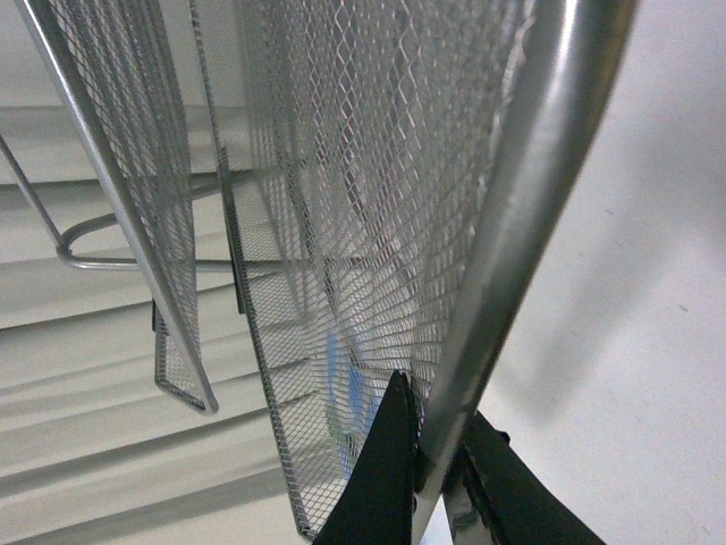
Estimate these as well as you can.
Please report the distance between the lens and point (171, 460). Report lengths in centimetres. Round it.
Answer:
86 cm
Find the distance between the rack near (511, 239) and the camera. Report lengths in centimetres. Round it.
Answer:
6 cm
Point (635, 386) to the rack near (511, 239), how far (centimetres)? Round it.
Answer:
14 cm
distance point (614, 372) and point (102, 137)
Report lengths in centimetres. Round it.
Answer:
19 cm
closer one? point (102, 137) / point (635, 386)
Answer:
point (102, 137)
